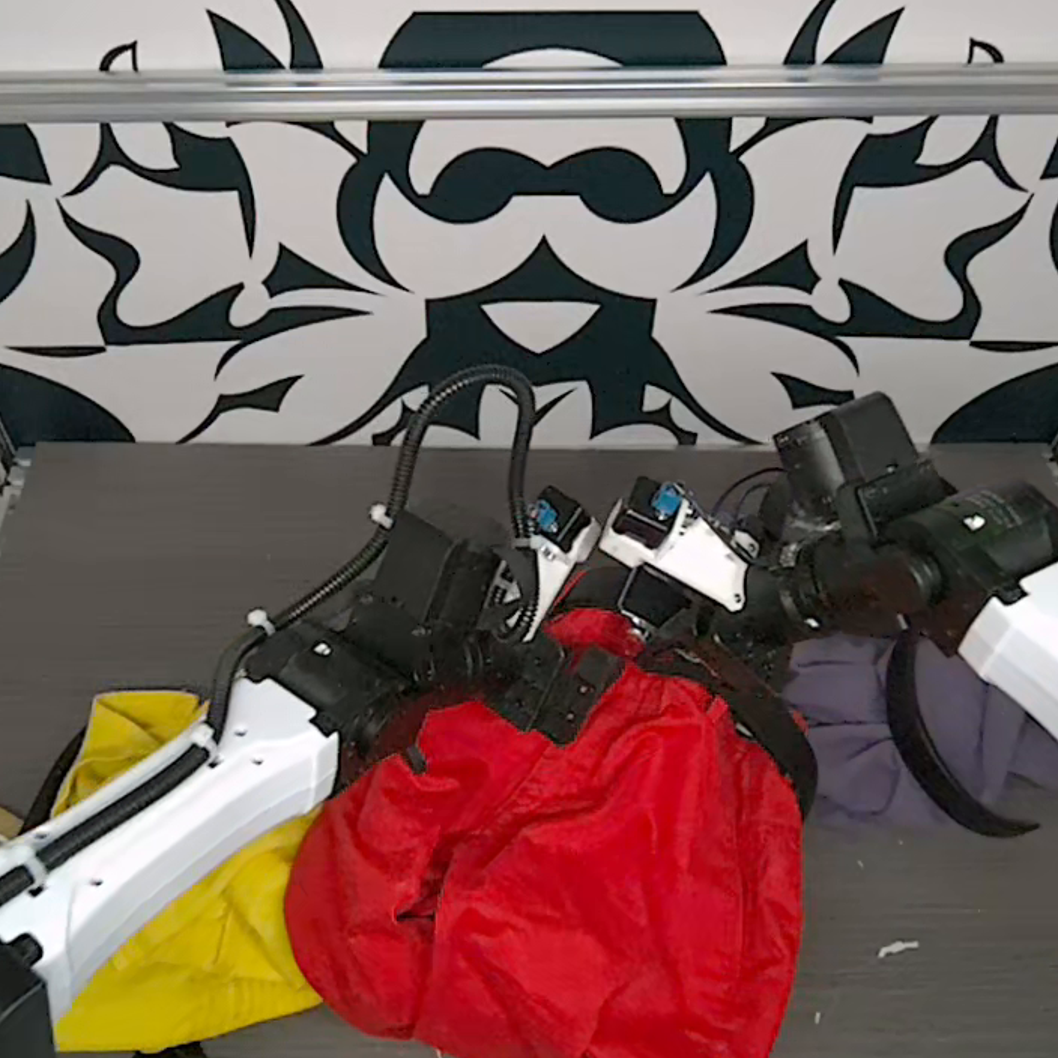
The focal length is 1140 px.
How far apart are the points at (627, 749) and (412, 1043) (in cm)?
23.7
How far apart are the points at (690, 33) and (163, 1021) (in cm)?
85.9
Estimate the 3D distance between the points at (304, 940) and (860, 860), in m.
0.461
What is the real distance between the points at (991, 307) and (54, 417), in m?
0.977
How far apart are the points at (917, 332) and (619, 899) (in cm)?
72.2
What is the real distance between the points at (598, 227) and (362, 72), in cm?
25.5
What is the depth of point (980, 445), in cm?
125.8
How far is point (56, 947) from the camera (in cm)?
44.3
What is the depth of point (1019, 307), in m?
1.133
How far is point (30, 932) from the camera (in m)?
0.444
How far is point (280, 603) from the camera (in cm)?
63.2
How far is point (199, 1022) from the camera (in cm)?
81.1
